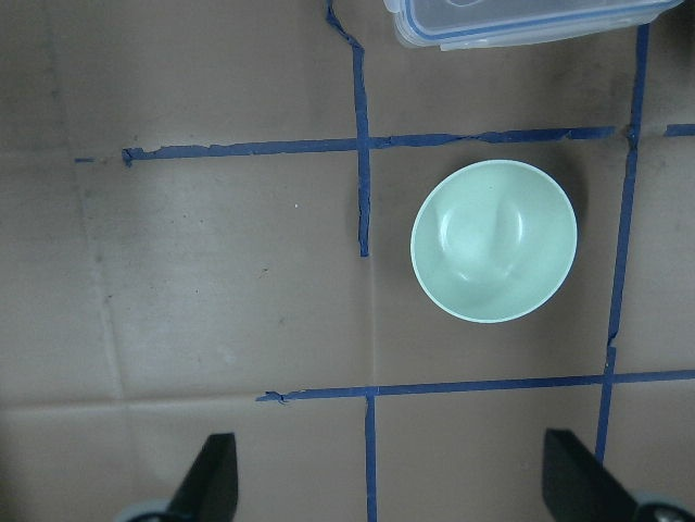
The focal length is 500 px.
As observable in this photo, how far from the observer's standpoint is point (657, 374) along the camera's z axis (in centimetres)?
50.0

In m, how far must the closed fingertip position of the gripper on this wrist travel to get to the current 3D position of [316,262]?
0.31

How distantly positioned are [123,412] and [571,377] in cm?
44.5

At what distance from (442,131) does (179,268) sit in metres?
0.27

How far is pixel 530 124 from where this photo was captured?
435 mm

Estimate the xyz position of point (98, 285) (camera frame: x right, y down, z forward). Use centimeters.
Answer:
(-23.4, 2.6, 45.9)

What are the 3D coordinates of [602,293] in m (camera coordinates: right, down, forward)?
(0.236, 0.034, 0.477)

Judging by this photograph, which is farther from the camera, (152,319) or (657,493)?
(657,493)

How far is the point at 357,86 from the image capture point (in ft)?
1.38

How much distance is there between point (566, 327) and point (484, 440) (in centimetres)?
14.2

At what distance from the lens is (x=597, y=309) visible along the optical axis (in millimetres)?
480

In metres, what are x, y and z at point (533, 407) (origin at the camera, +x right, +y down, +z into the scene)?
(0.181, 0.151, 0.505)

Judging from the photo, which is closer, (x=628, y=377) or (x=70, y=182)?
(x=70, y=182)

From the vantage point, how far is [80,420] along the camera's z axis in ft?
1.62

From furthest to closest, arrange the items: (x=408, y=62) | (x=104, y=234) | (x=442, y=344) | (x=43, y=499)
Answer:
(x=43, y=499), (x=442, y=344), (x=104, y=234), (x=408, y=62)

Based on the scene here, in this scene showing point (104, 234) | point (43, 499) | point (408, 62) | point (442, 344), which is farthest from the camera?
point (43, 499)

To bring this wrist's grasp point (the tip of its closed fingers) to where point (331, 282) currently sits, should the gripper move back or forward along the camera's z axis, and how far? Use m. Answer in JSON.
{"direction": "forward", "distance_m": 0.306}

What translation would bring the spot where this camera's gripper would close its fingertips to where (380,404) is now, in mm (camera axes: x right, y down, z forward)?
(15, 86, 340)

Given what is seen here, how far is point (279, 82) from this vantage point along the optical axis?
418 mm

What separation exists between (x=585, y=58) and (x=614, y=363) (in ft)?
0.95

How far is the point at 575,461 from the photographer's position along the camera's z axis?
0.411 feet

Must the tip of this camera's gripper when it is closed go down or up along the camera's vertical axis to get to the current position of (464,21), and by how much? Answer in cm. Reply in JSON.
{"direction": "up", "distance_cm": 22.0}

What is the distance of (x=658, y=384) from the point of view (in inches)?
19.78

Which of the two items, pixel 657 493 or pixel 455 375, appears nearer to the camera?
pixel 455 375

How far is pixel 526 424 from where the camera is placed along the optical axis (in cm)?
51.0

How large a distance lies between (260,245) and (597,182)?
0.31m

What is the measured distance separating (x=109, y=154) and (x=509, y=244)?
1.182 feet
